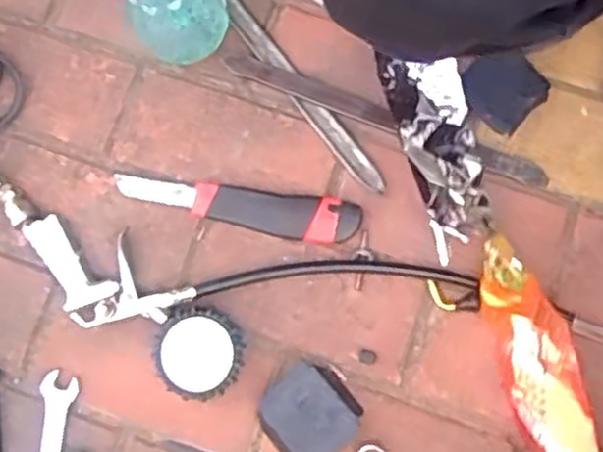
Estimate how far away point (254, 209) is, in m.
0.652
